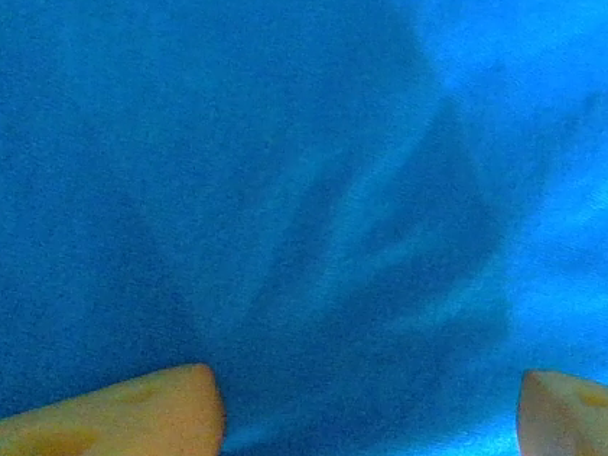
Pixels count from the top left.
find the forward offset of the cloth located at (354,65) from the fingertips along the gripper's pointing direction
Still 2.6 cm.

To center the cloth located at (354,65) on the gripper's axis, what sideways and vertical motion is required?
It's 0.2 cm to the left and 4.9 cm up.

